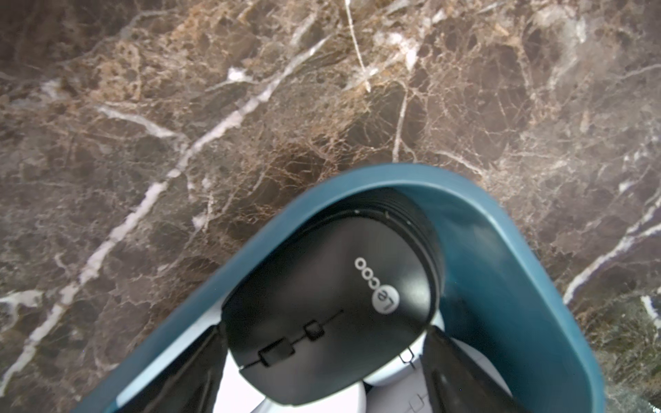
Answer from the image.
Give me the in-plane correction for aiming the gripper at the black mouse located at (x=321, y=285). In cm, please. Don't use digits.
left zero centimetres / up three centimetres
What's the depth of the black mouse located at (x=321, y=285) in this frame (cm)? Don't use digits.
eight centimetres
